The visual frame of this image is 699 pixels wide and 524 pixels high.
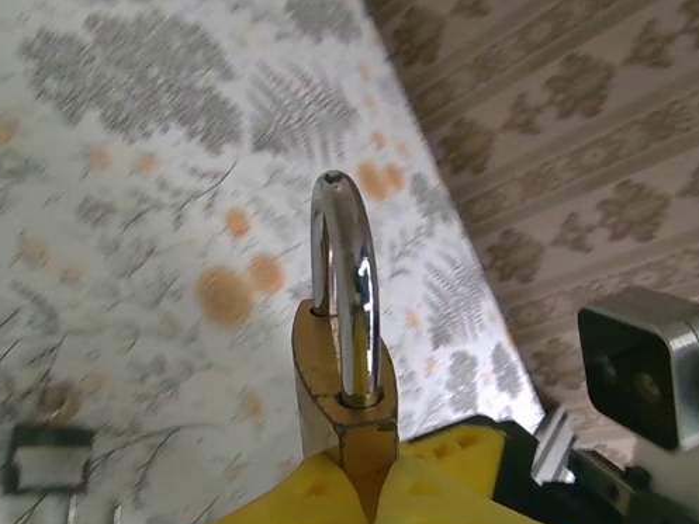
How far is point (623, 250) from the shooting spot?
575 mm

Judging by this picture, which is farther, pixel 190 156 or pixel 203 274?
pixel 190 156

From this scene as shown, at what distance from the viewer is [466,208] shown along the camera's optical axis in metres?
0.66

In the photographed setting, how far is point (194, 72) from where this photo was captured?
0.39 m

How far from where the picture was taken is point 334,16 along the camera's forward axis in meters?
0.56

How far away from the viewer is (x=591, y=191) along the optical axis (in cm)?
58.1

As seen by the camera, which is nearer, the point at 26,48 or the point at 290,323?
the point at 26,48

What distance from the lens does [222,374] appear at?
0.32 meters

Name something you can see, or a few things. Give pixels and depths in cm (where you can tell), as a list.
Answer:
- brass padlock [343, 377]: 9.6 cm
- silver shackle [339, 254]

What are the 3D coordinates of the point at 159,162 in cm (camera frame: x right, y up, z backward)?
(-11.4, 6.0, -33.7)

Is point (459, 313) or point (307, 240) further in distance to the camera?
point (459, 313)

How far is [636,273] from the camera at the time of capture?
57.2 centimetres

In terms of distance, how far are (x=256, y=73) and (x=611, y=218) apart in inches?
15.36

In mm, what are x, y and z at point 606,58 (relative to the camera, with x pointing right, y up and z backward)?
(257, 203, -547)

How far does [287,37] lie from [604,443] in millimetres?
563

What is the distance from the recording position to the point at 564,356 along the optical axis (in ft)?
2.08

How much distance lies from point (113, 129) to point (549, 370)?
54.0 cm

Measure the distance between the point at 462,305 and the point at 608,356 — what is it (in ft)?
1.26
